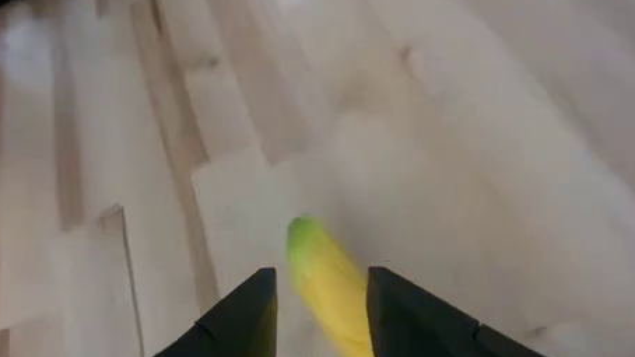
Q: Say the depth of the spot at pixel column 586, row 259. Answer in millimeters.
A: 181 mm.
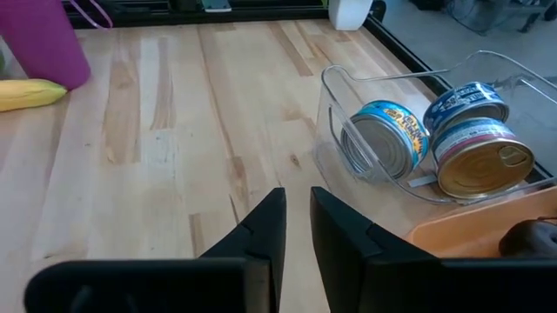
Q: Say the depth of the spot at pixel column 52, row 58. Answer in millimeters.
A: 348 mm.
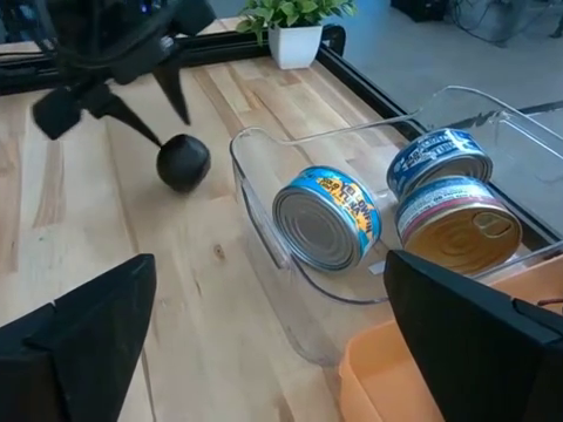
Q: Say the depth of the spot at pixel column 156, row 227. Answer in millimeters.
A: 356 mm.
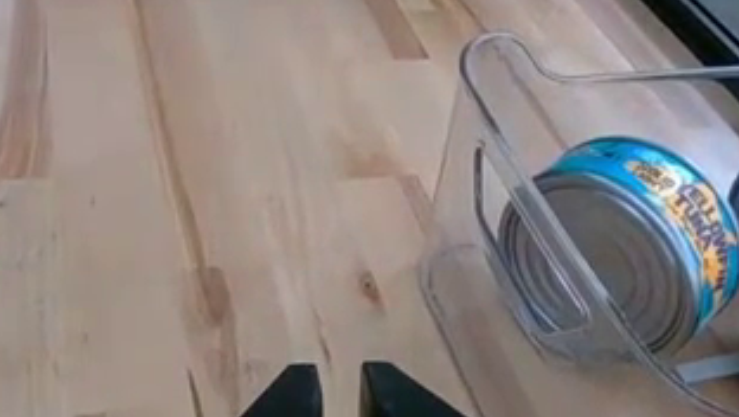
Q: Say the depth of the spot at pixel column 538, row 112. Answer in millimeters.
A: 457 mm.
